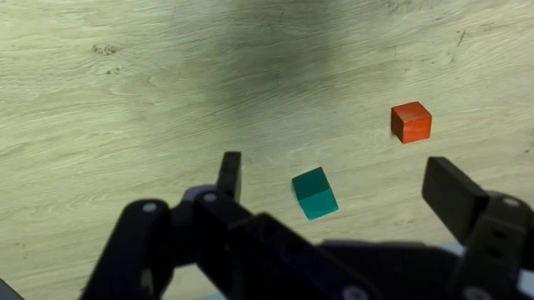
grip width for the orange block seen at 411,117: 5.3 centimetres.
